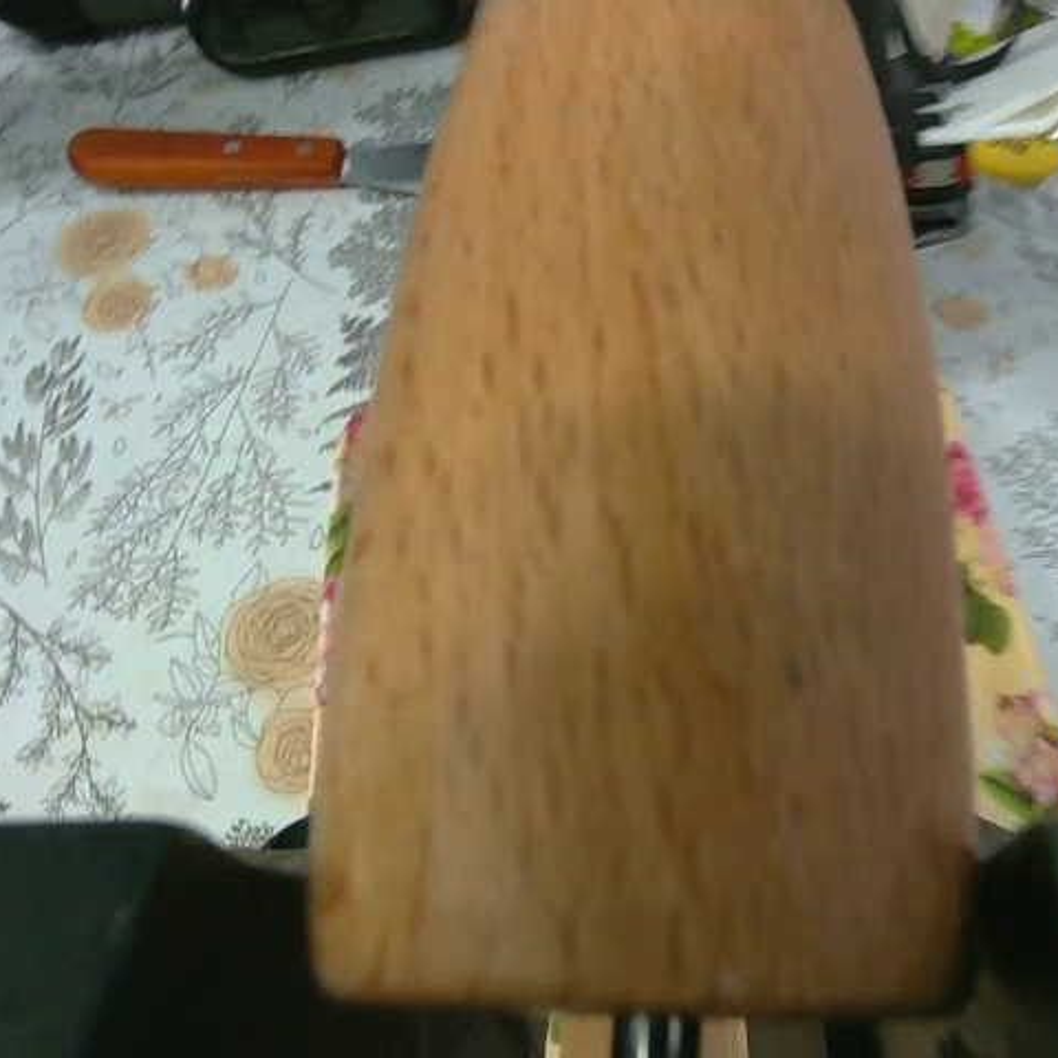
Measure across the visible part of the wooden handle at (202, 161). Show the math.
Actual size ~ 11.3 cm
Endpoints: (68, 156), (339, 167)
Size in the image = sqrt((339 - 68)**2 + (167 - 156)**2) = 271 px
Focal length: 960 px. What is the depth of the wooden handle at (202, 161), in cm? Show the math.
Depth = focal length * actual size / size in the image = 960 * 11.3 / 271 = 40.0 cm
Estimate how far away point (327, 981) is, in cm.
4.8
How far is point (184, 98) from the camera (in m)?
0.45
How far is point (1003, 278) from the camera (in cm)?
38.5
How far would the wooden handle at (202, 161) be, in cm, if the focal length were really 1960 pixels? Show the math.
Depth = focal length * actual size / size in the image = 1960 * 11.3 / 271 = 81.7 cm
